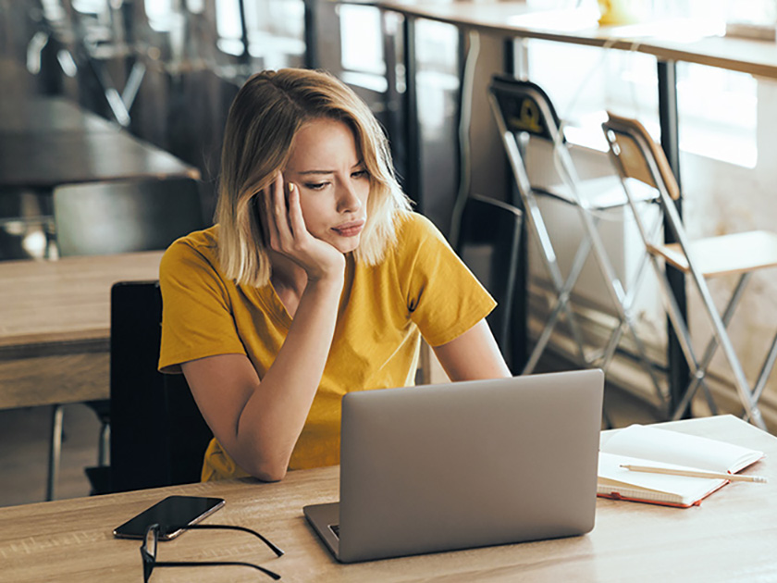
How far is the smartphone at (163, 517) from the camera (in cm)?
306.6
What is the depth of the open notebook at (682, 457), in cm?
320.9
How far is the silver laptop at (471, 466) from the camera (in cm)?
289.9
